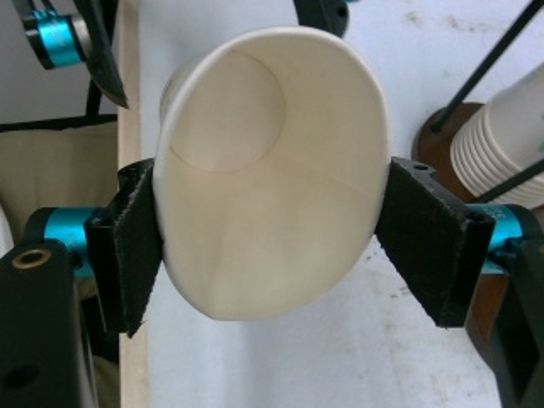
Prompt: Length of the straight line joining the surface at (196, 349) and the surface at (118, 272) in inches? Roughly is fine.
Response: 6

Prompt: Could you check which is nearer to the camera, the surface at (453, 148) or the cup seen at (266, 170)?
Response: cup seen at (266, 170)

